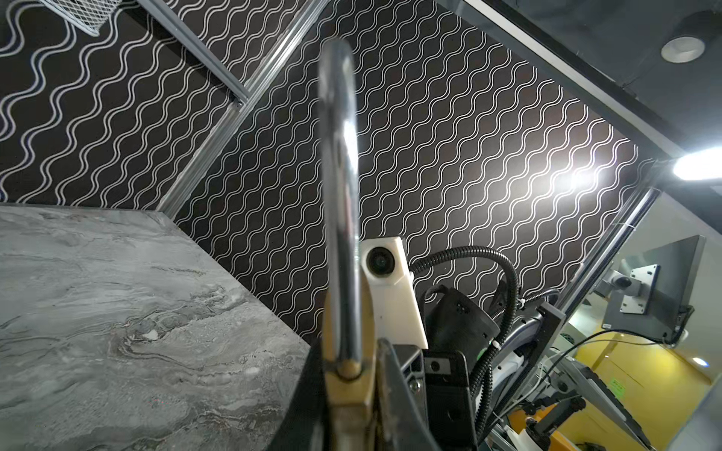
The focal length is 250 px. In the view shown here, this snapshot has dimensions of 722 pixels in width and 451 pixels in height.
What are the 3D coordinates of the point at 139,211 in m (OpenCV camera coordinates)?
(-0.547, 0.001, 0.643)

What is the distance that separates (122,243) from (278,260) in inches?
13.48

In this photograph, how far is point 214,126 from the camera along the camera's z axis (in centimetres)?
73.8

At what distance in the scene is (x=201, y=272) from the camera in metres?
0.611

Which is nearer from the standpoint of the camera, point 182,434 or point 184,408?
point 182,434

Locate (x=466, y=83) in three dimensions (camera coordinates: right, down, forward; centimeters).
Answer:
(30.8, -32.9, 69.6)

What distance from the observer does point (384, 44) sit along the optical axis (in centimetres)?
72.7

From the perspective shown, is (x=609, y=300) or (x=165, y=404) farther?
(x=609, y=300)

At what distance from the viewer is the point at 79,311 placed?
13.86 inches

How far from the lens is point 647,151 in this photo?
0.653 m

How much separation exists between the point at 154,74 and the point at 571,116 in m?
1.001

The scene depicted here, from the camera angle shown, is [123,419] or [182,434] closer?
[123,419]

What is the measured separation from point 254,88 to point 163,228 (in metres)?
0.437

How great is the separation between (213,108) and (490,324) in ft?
2.561

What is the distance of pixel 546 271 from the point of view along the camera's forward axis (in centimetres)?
66.4

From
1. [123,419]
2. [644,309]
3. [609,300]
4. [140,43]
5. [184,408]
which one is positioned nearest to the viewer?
[123,419]

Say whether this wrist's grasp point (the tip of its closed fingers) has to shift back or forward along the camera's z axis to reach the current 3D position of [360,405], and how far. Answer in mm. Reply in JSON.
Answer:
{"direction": "back", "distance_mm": 39}

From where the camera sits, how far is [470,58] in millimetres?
698

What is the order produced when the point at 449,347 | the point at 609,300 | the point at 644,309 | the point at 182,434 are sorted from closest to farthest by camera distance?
the point at 449,347 → the point at 182,434 → the point at 644,309 → the point at 609,300

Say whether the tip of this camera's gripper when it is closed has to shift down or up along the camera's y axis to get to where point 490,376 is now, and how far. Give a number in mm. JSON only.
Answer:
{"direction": "down", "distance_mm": 105}

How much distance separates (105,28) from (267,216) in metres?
0.469

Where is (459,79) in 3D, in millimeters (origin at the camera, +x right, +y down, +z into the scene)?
(290, -340, 699)

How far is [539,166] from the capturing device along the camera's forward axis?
0.673 meters

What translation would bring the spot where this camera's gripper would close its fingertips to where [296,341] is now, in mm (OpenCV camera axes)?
(-148, 261, 549)

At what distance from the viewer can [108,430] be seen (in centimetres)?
27.4

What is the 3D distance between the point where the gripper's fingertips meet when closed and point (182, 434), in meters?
0.375

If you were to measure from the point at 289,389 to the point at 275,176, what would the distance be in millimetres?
504
